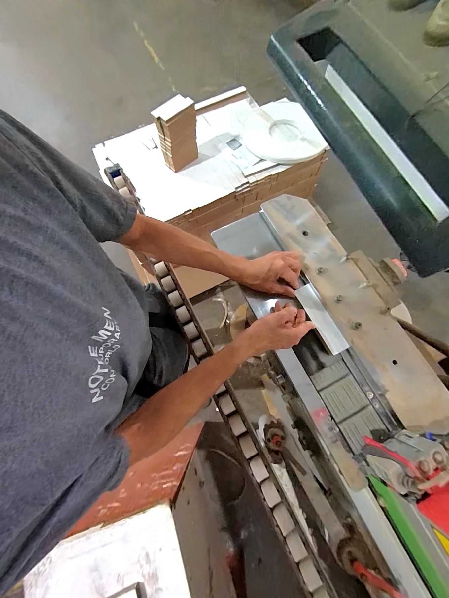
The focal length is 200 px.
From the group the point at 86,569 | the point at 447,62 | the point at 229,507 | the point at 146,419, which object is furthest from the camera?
the point at 229,507

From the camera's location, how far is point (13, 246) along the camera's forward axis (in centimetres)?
16.3

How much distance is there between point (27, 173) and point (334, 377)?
53.1 cm

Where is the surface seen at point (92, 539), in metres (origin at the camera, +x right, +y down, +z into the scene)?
(-0.305, 0.557, 0.470)

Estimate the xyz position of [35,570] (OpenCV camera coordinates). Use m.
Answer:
(-0.429, 0.617, 0.460)

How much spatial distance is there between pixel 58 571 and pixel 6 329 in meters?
0.693

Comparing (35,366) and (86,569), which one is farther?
(86,569)

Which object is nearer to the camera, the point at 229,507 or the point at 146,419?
the point at 146,419

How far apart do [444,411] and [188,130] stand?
4.008 ft

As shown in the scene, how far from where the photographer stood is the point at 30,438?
0.543 ft

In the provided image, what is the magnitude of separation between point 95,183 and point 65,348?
0.208 meters

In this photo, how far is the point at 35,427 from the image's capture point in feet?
0.549

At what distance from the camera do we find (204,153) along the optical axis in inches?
39.76

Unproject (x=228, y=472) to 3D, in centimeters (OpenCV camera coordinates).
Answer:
(2.6, 96.0, 112.7)

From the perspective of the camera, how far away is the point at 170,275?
477 mm

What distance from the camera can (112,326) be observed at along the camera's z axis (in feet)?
0.822

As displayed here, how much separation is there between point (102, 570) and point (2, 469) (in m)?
0.588

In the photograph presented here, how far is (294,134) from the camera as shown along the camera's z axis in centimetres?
102.2

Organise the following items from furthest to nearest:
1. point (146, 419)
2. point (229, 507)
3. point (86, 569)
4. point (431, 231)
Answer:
1. point (229, 507)
2. point (86, 569)
3. point (146, 419)
4. point (431, 231)

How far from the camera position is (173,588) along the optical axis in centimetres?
44.8

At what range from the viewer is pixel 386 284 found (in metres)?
0.461

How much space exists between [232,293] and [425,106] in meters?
1.198
